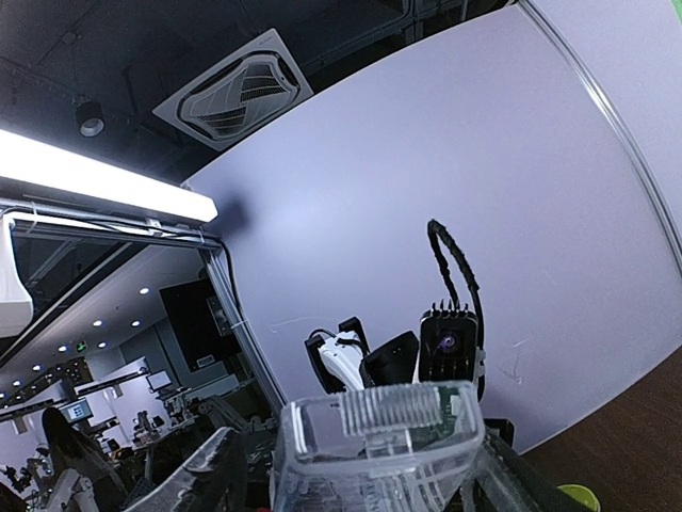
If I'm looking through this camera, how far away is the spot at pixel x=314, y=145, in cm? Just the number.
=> 80.2
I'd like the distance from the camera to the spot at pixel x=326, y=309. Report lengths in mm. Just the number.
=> 780
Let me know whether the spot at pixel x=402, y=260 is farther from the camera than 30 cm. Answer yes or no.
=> yes
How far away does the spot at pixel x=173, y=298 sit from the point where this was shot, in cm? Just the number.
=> 83.5
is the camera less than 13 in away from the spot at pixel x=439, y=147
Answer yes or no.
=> no
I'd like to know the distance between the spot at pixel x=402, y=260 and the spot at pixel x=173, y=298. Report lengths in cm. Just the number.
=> 56.6
